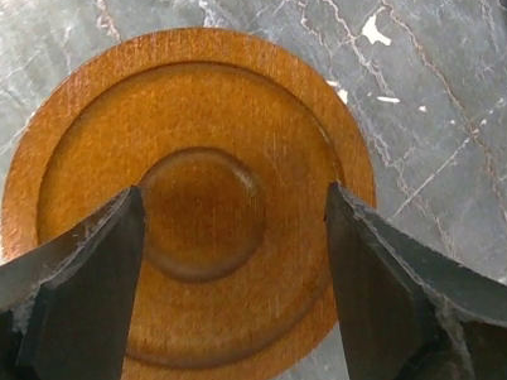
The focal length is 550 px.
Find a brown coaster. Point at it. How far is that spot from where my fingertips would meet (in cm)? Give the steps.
Where the fingertips would meet: at (233, 199), depth ≈ 15.0 cm
Brown coaster: at (196, 116), depth ≈ 15.8 cm
Forward = object depth - fingertip depth = 15.8 - 15.0 = 0.8 cm
Right of the fingertips ≈ -1.1 cm
Down from the fingertips ≈ -2.3 cm
Straight-line distance = √(forward² + right² + down²) = √(0.8² + (-1.1)² + (-2.3)²) = 2.7 cm
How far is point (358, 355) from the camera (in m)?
0.109
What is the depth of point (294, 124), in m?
0.165
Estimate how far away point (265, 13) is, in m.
0.169
